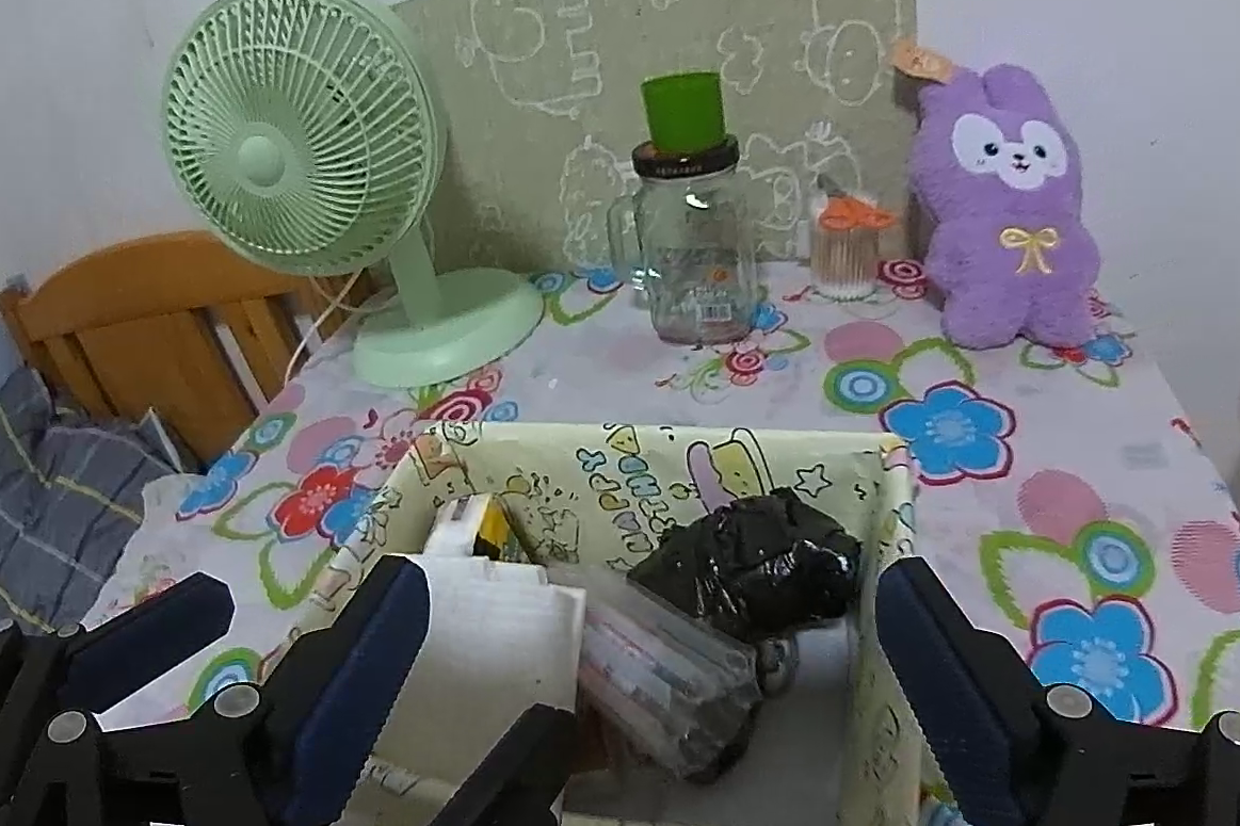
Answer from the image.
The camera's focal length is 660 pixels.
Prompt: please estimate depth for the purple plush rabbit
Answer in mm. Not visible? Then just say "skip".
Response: 387 millimetres

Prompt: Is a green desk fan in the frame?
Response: yes

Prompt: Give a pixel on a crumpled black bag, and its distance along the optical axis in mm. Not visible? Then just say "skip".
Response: (747, 570), 219 millimetres

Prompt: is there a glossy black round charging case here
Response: no

